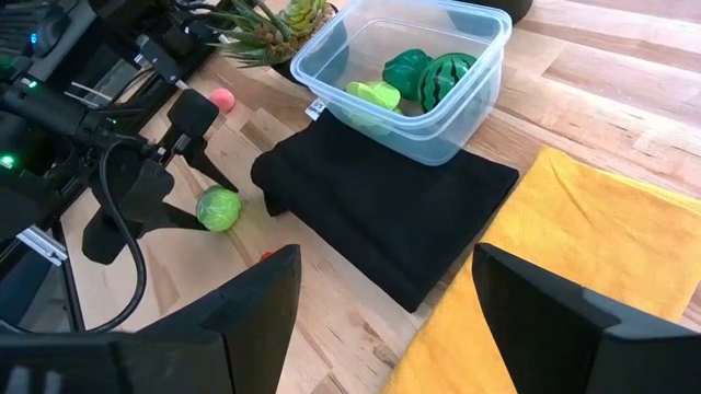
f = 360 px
<question>If the dark-striped green melon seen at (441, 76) were pushed farther away from the gripper in the camera view, which side of the gripper would it end up on, right or left?</question>
<answer>right</answer>
<question>Which vertical line of a 3x3 composition grid lies closer to the yellow cloth seen at (593, 223): left or right?</question>
<answer>right</answer>
<question>If only the right half of the picture were blacked out, would the yellow cloth seen at (593, 223) be mostly blacked out too?</question>
<answer>yes</answer>
